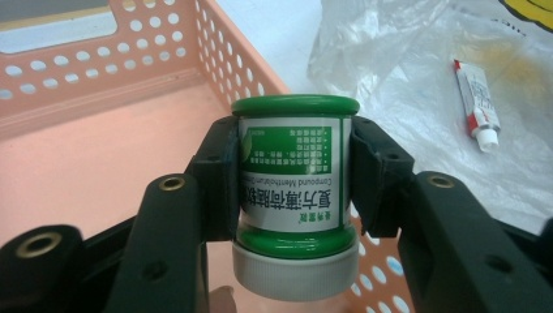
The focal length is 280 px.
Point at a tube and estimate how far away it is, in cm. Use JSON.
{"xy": [478, 107], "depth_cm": 26.7}
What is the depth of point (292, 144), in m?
0.085
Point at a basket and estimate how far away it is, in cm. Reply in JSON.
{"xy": [98, 98], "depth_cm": 24.4}
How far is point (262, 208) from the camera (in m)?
0.090
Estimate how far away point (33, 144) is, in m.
0.215
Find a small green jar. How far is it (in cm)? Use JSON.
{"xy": [294, 110], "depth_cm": 8.5}
